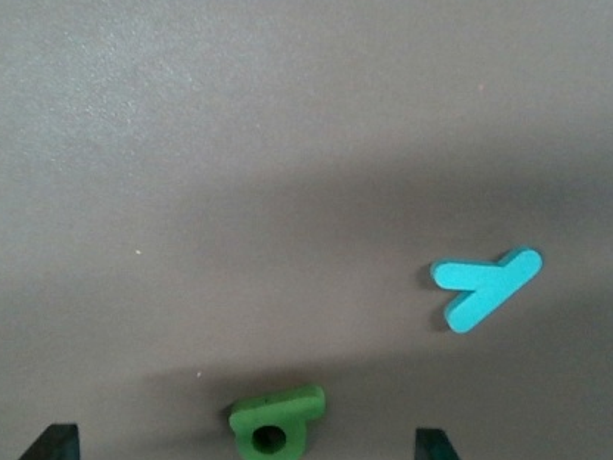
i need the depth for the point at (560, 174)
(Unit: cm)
18.1 centimeters, roughly.
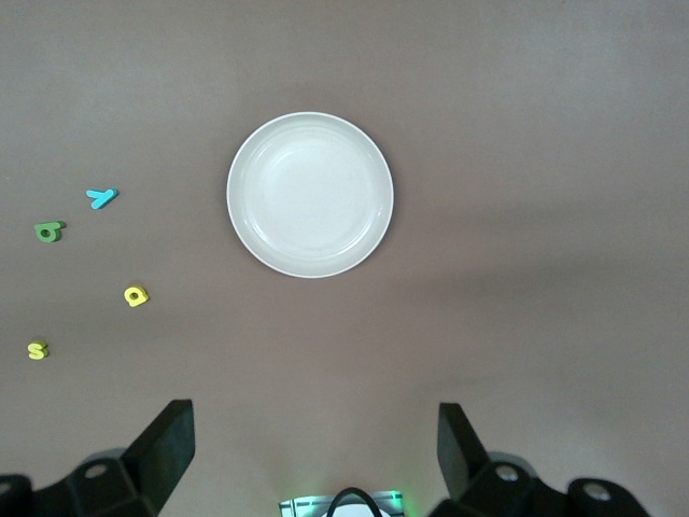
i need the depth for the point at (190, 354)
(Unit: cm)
58.1 centimeters, roughly.
